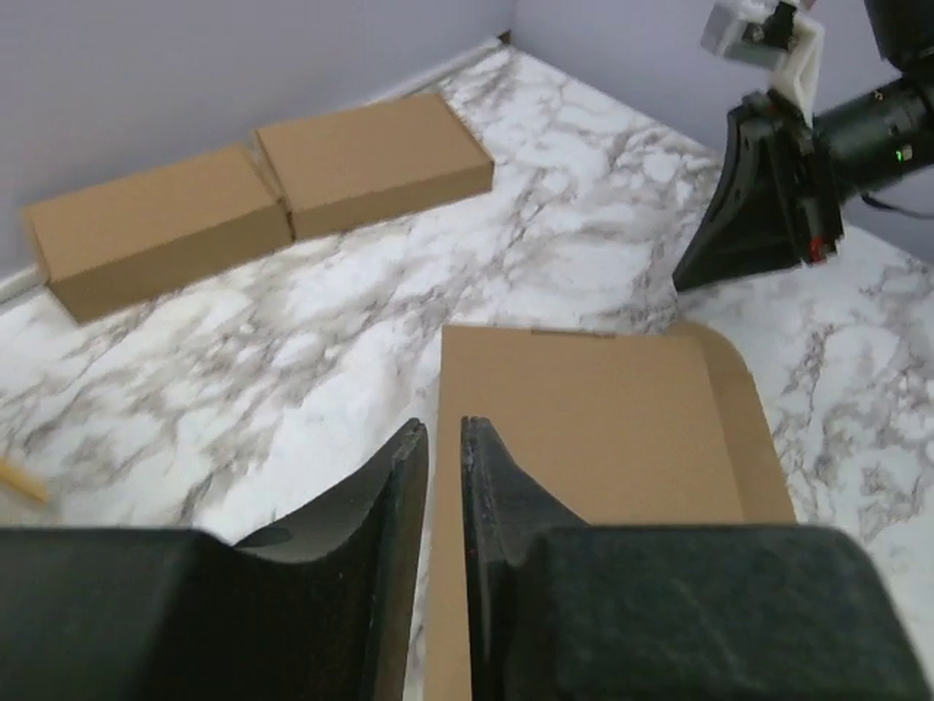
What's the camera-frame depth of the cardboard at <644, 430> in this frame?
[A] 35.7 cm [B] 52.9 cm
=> A
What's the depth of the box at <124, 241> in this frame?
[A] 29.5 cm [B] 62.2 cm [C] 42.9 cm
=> C
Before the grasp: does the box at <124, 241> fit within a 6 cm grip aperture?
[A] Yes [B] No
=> B
